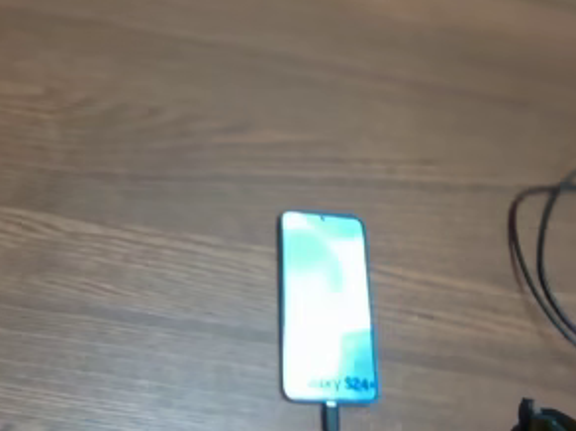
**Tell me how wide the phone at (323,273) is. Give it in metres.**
Probably around 0.077 m.

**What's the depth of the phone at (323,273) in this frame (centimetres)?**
Somewhere near 53.4 cm.

